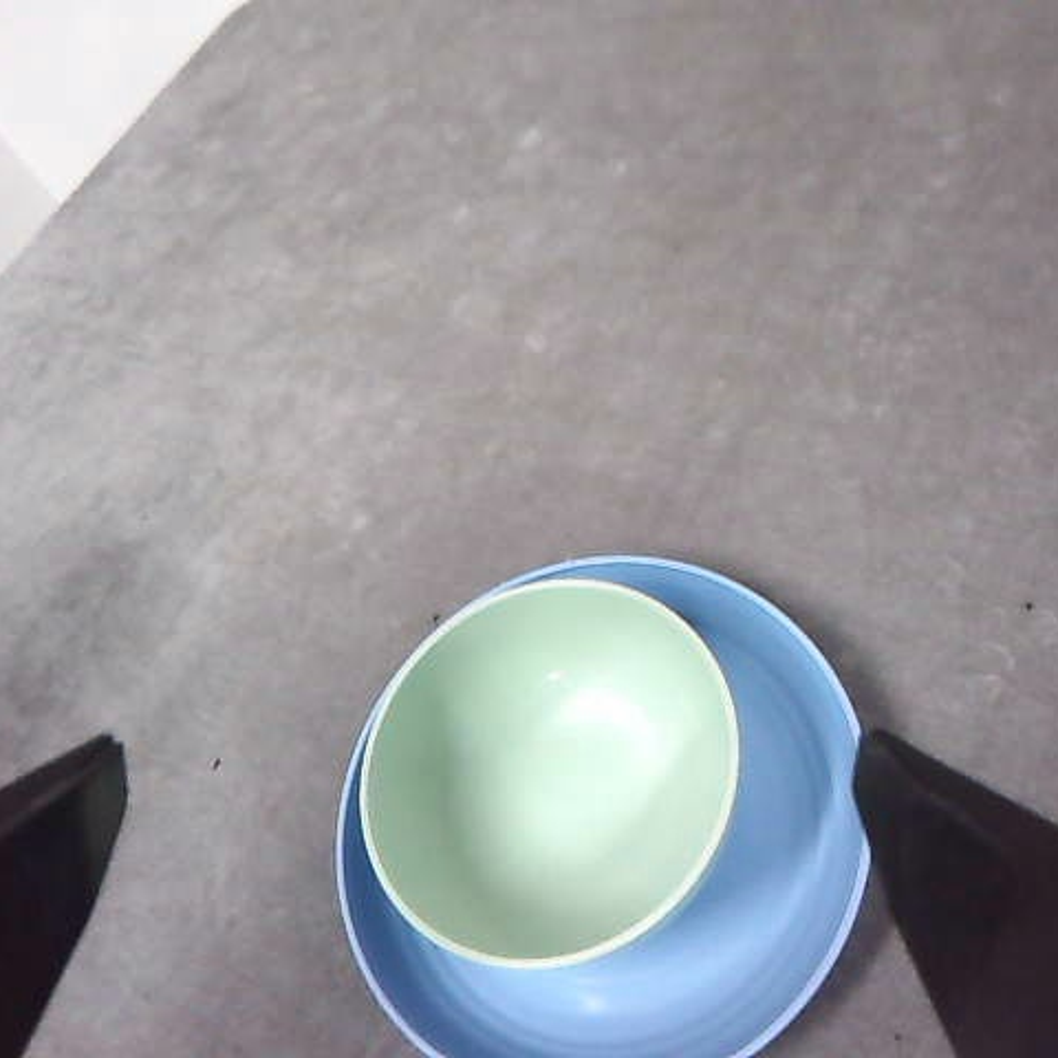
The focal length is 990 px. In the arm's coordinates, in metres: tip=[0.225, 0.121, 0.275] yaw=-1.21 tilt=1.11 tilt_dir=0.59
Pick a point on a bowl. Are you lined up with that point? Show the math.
Bowl: pixel (549, 768)
Where the gripper would land, going straight down: below the picture
Offset right in the picture ≈ -0.081 m
Offset up in the picture ≈ 0.123 m
Picture right, in the arm's axes = (cos(yaw), sin(yaw)) = (cos(-1.21), sin(-1.21)) = (0.353, -0.936)
Picture up, in the arm's axes = (-sin(yaw), cos(yaw)) = (0.936, 0.353)
Move = offset right × picture right + offset up × picture up = -0.081 × (0.353, -0.936) + 0.123 × (0.936, 0.353) = (0.087, 0.119) m
Target = tip + move = (0.225, 0.121) + (0.087, 0.119) = (0.312, 0.240) m
Length of the move = √(0.087² + 0.119²) = 0.147 m
Lined up (within 0.02 m)? 0.147 ≥ 0.02, so no
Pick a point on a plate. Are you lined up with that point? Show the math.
Plate: pixel (801, 772)
Where the gripper would land, going straight down: below the picture
Offset right in the picture ≈ 0.014 m
Offset up in the picture ≈ 0.105 m
Picture right, in the arm's axes = (cos(yaw), sin(yaw)) = (cos(-1.21), sin(-1.21)) = (0.353, -0.936)
Picture up, in the arm's axes = (-sin(yaw), cos(yaw)) = (0.936, 0.353)
Move = offset right × picture right + offset up × picture up = 0.014 × (0.353, -0.936) + 0.105 × (0.936, 0.353) = (0.103, 0.024) m
Target = tip + move = (0.225, 0.121) + (0.103, 0.024) = (0.328, 0.145) m
Length of the move = √(0.103² + 0.024²) = 0.106 m
Lined up (within 0.02 m)? 0.106 ≥ 0.02, so no
